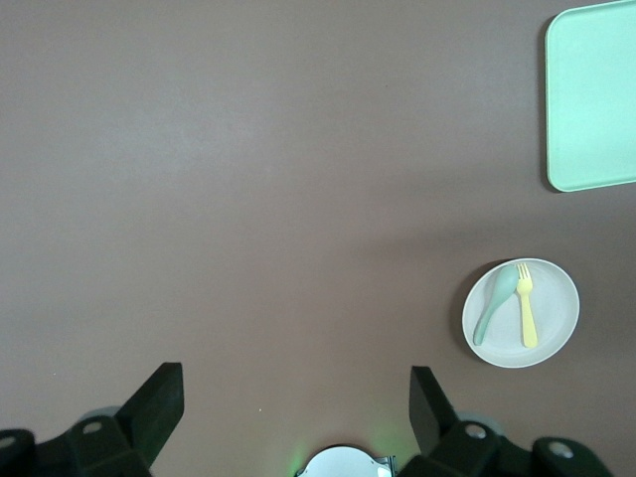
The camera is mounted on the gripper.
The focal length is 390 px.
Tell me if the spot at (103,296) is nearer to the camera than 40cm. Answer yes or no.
No.
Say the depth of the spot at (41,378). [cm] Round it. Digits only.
69
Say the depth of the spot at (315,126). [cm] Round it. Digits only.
60
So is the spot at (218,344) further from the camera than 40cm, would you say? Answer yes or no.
Yes.
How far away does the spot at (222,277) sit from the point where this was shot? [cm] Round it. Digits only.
65
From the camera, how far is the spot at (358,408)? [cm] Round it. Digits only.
71
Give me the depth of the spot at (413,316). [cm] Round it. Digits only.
67
